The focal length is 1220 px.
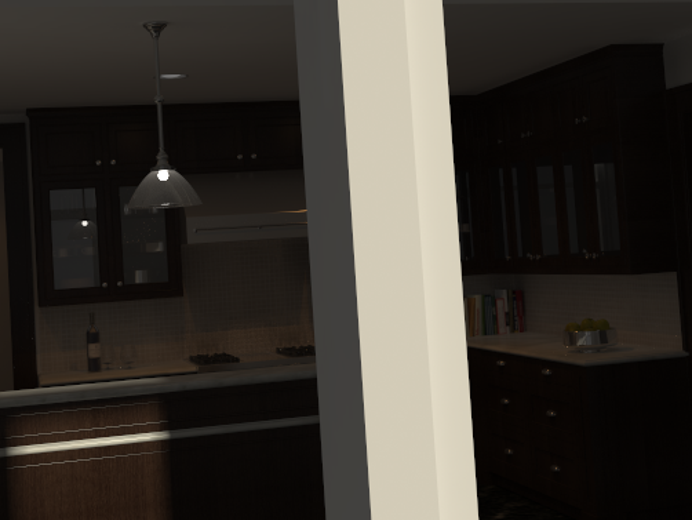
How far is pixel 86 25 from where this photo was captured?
201 inches

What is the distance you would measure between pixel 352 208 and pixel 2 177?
10.7 m

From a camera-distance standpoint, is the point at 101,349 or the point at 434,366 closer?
the point at 434,366

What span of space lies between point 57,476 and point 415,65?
12.9 ft

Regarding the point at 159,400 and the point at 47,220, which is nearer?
the point at 159,400

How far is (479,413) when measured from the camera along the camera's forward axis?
8.03m

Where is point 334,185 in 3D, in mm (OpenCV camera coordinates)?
(-11, -69, 1127)

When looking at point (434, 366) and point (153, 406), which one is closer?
point (434, 366)

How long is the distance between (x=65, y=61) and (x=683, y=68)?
3.23 metres

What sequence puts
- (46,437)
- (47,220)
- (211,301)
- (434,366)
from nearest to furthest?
1. (434,366)
2. (46,437)
3. (47,220)
4. (211,301)

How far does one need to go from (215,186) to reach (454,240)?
6768 mm

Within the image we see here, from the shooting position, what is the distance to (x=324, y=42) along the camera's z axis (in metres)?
1.13

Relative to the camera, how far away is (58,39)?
17.6 ft

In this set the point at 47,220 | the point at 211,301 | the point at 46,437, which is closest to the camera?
the point at 46,437

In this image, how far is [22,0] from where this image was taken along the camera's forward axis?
4654 millimetres

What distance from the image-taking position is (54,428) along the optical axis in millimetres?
4764

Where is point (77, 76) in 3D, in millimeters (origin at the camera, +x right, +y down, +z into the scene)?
(-1437, -983, 6477)

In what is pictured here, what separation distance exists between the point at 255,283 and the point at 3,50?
3.15 meters

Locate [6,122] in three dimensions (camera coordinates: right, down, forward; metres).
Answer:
(-2.21, -0.90, 7.90)

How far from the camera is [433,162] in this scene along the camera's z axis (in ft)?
3.85

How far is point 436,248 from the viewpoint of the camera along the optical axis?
3.84 ft

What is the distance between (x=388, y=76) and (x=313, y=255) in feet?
0.70

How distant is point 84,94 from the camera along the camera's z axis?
718 cm
